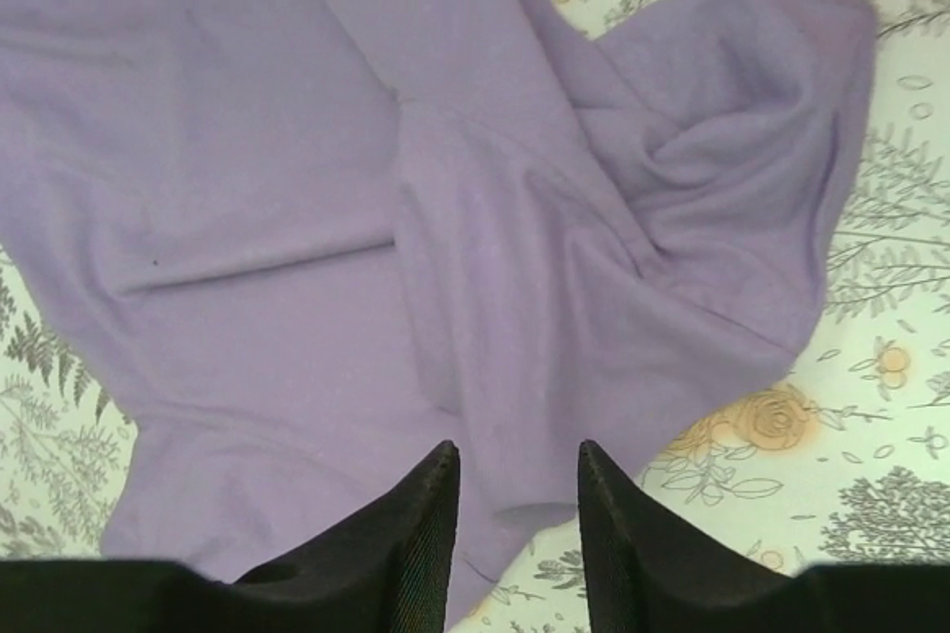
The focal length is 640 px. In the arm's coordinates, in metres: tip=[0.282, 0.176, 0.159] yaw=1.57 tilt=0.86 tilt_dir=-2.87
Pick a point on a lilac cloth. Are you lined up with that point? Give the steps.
Lilac cloth: at (546, 247)
Where the gripper would land if lowered vertically: (614, 399)
Offset right in the image ~ -0.023 m
Offset up in the image ~ 0.064 m
Image right, in the arm's axes = (cos(yaw), sin(yaw)) = (cos(1.57), sin(1.57)) = (0.001, 1.000)
Image up, in the arm's axes = (-sin(yaw), cos(yaw)) = (-1.000, 0.001)
Move = offset right * image right + offset up * image up = -0.023 * (0.001, 1.000) + 0.064 * (-1.000, 0.001) = (-0.064, -0.023) m
Goal = tip + move = (0.282, 0.176) + (-0.064, -0.023) = (0.218, 0.153) m
Length of the move = sqrt((-0.064)**2 + (-0.023)**2) = 0.068 m
Lined up (within 0.02 m)? 0.068 >= 0.02, so no
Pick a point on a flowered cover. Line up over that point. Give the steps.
Flowered cover: at (898, 446)
Where the gripper would land if lowered vertically: (614, 399)
Offset right in the image ~ 0.115 m
Offset up in the image ~ -0.016 m
Image right, in the arm's axes = (cos(yaw), sin(yaw)) = (cos(1.57), sin(1.57)) = (0.001, 1.000)
Image up, in the arm's axes = (-sin(yaw), cos(yaw)) = (-1.000, 0.001)
Move = offset right * image right + offset up * image up = 0.115 * (0.001, 1.000) + (-0.016) * (-1.000, 0.001) = (0.016, 0.115) m
Goal = tip + move = (0.282, 0.176) + (0.016, 0.115) = (0.298, 0.291) m
Length of the move = sqrt(0.016**2 + 0.115**2) = 0.116 m
Lined up before moving (within 0.02 m)? 0.116 >= 0.02, so no
